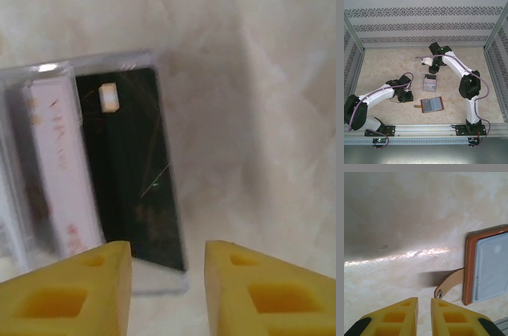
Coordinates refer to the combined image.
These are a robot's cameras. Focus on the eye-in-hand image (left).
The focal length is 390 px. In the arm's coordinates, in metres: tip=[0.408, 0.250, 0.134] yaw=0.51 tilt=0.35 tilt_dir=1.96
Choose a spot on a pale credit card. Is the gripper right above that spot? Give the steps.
Pale credit card: pixel (57, 159)
Spot straight below the gripper: (160, 187)
Offset right in the picture ≈ -0.043 m
Offset up in the picture ≈ 0.008 m
Picture right, in the arm's axes = (cos(yaw), sin(yaw)) = (cos(0.51), sin(0.51)) = (0.873, 0.488)
Picture up, in the arm's axes = (-sin(yaw), cos(yaw)) = (-0.488, 0.873)
Move = offset right · picture right + offset up · picture up = -0.043 · (0.873, 0.488) + 0.008 · (-0.488, 0.873) = (-0.041, -0.014) m
Target = tip + move = (0.408, 0.250) + (-0.041, -0.014) = (0.367, 0.236) m
Length of the move = √((-0.041)² + (-0.014)²) = 0.043 m
Lined up (within 0.02 m)? 0.043 ≥ 0.02, so no
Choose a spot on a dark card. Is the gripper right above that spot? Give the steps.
Dark card: pixel (133, 179)
Spot straight below the gripper: (160, 187)
Offset right in the picture ≈ -0.011 m
Offset up in the picture ≈ 0.001 m
Picture right, in the arm's axes = (cos(yaw), sin(yaw)) = (cos(0.51), sin(0.51)) = (0.873, 0.488)
Picture up, in the arm's axes = (-sin(yaw), cos(yaw)) = (-0.488, 0.873)
Move = offset right · picture right + offset up · picture up = -0.011 · (0.873, 0.488) + 0.001 · (-0.488, 0.873) = (-0.010, -0.004) m
Target = tip + move = (0.408, 0.250) + (-0.010, -0.004) = (0.398, 0.246) m
Length of the move = √((-0.010)² + (-0.004)²) = 0.011 m
Lined up (within 0.02 m)? 0.011 < 0.02, so yes
